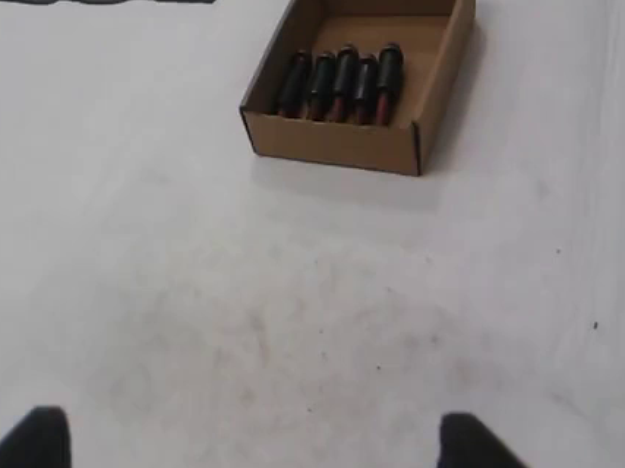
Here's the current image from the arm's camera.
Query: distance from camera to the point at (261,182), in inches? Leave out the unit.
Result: 19.2
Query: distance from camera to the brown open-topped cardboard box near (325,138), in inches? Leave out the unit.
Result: 18.5
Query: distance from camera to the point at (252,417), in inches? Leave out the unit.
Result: 14.7
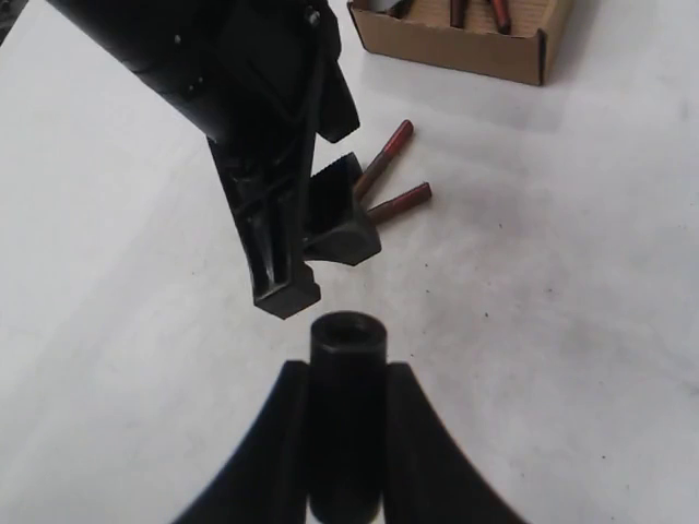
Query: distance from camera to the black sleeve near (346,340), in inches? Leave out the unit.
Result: 4.0
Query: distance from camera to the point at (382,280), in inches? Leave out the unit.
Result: 12.2
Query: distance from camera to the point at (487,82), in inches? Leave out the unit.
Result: 13.3
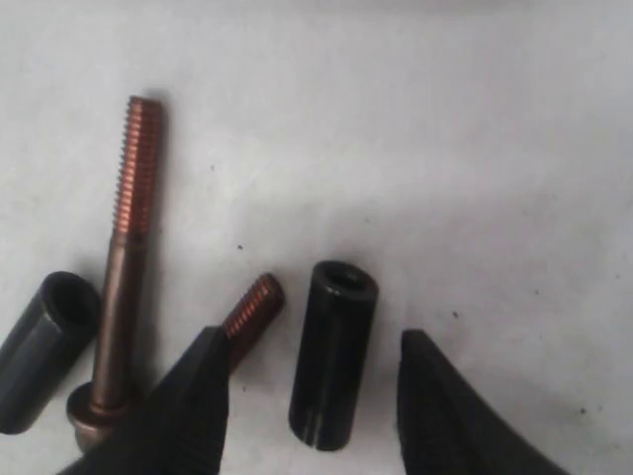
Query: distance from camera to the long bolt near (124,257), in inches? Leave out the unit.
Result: 4.6
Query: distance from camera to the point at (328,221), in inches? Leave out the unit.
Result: 4.7
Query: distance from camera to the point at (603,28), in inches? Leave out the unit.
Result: 4.1
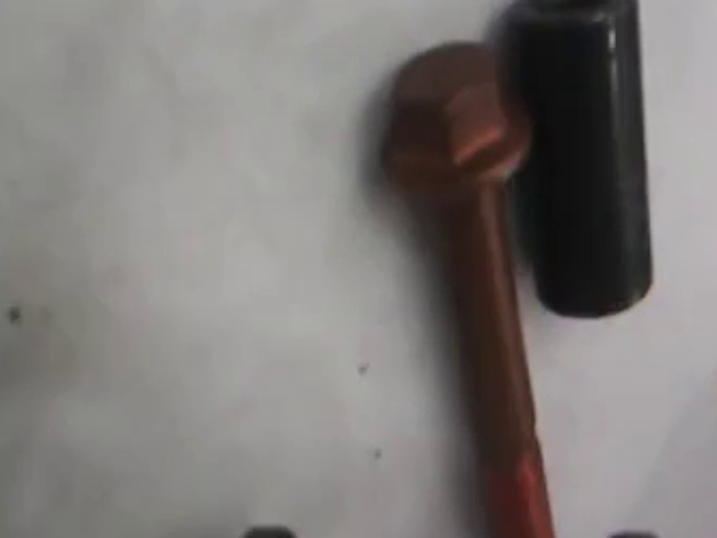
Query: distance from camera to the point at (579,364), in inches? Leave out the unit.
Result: 6.1
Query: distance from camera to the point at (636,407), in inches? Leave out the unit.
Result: 6.4
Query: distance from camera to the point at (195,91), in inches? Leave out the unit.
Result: 4.6
